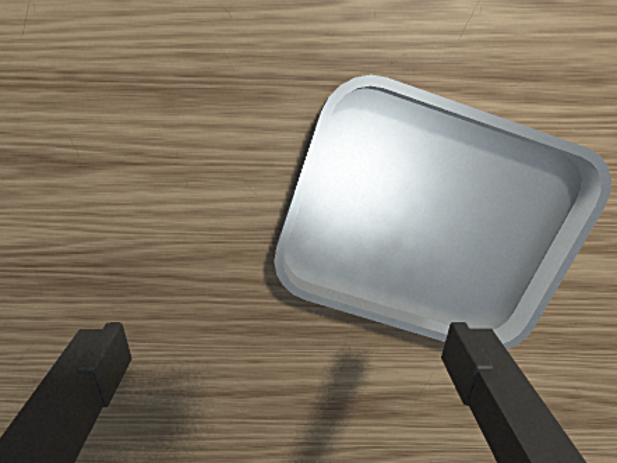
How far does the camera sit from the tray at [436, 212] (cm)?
16.2
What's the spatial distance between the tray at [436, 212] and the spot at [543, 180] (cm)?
4.8
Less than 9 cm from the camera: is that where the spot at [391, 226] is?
No
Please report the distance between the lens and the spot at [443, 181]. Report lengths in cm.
15.8
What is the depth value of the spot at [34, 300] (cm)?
17.5
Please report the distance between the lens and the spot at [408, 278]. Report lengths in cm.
17.2
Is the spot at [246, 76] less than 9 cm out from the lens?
No
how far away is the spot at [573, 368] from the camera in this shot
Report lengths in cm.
19.3
